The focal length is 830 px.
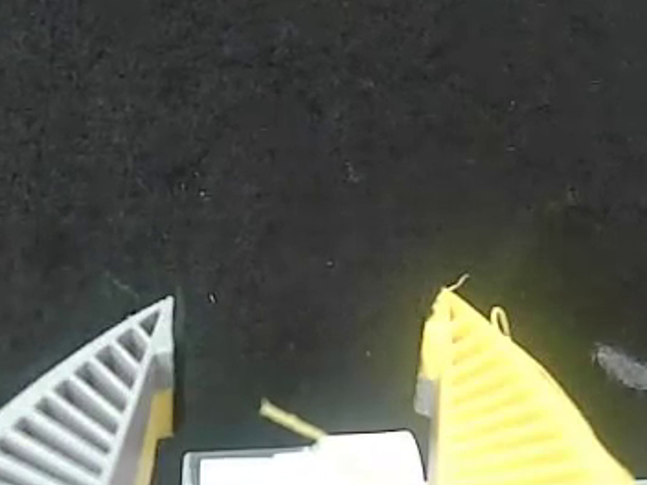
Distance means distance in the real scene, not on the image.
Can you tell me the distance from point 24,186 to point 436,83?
0.096 meters

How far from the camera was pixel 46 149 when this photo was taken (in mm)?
173

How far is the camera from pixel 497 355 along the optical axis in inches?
4.86

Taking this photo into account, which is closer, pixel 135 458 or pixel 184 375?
pixel 135 458

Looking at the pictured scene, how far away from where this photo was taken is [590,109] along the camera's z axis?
0.662 ft

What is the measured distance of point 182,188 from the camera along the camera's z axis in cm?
17.5

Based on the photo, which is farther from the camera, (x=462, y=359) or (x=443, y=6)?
(x=443, y=6)

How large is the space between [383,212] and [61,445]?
99 millimetres

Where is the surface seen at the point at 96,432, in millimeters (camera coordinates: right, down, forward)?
(-27, 23, 100)

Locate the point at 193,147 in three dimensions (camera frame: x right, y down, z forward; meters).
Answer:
(-0.028, -0.020, 0.179)

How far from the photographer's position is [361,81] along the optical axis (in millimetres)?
193

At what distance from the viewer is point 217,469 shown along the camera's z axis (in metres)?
0.147

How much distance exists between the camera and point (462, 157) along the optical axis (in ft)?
0.625

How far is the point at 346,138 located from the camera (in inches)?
7.36

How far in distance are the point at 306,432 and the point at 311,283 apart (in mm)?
30

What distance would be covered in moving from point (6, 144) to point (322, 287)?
73 millimetres

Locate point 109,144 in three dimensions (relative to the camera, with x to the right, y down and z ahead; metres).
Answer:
(-0.046, -0.021, 0.176)

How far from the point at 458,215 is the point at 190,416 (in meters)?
0.072

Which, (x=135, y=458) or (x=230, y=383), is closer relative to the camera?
(x=135, y=458)

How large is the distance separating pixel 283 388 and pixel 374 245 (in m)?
0.036

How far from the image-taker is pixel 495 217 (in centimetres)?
18.6
